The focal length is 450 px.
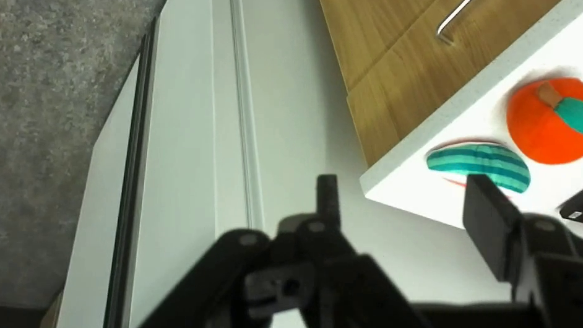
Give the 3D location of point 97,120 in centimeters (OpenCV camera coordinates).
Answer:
(-63.6, -14.5, 152.8)

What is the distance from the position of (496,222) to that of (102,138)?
140.7 cm

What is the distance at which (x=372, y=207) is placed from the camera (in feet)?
2.120

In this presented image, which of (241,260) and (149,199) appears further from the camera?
(149,199)

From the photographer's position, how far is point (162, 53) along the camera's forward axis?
972 millimetres

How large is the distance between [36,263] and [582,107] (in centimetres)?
222.6

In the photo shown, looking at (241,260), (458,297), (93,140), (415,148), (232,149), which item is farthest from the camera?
(93,140)

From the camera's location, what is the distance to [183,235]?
0.569m

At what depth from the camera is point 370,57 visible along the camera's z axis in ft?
2.114

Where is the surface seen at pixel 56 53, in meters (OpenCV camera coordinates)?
(-0.677, -0.320, 1.337)

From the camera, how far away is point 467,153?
1.501 feet

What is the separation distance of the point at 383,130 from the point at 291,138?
13.5cm

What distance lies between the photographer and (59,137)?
155.9 centimetres

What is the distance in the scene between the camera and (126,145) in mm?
1037

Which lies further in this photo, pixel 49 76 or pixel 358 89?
pixel 49 76

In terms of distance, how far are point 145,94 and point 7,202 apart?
110.1 cm

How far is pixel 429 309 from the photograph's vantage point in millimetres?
96

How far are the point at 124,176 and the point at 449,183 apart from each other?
0.617 m

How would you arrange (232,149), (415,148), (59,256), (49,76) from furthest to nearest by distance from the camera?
(59,256) → (49,76) → (232,149) → (415,148)

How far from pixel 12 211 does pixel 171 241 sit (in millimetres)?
1497

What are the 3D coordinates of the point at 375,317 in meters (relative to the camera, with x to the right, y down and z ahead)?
(0.016, 0.028, 0.085)

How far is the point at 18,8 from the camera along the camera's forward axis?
4.031ft

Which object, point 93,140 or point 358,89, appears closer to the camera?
point 358,89
